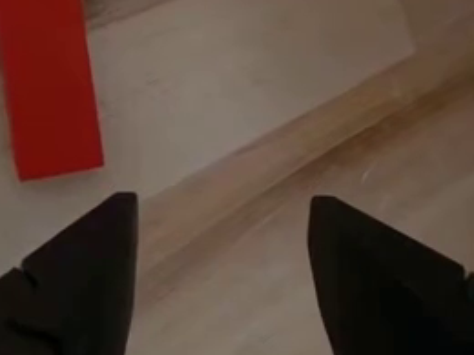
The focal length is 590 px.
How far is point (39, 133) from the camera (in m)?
0.136
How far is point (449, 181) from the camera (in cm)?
18.8
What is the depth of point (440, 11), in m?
0.181
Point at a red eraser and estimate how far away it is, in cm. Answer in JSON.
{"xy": [41, 66], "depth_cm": 13.5}
